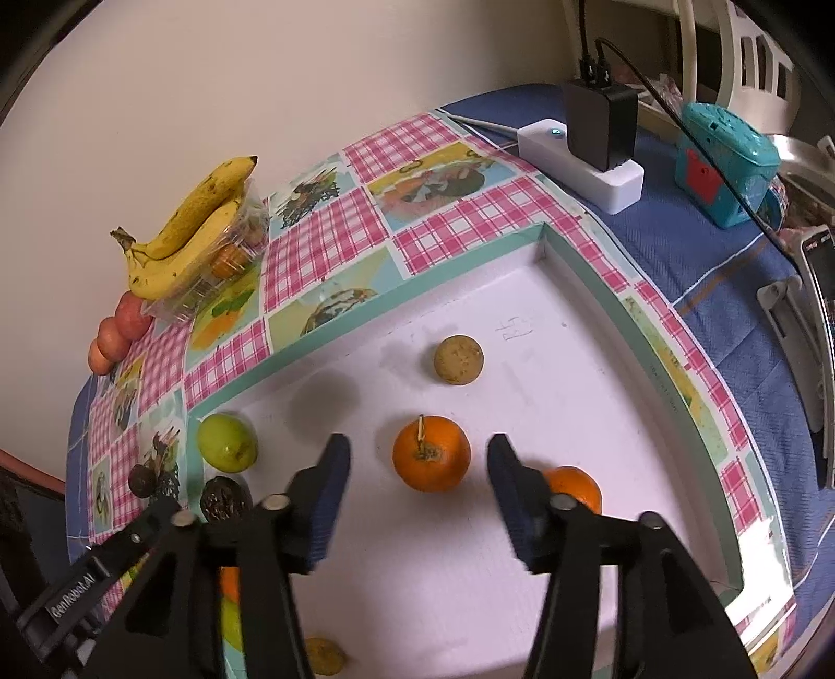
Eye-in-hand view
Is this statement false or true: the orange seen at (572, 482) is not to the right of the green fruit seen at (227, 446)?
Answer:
false
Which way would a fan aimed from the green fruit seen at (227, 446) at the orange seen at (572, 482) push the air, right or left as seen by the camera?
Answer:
right
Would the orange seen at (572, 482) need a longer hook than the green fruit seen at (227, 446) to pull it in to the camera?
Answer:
no
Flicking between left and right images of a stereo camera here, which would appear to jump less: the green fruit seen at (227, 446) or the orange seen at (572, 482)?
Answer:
the green fruit
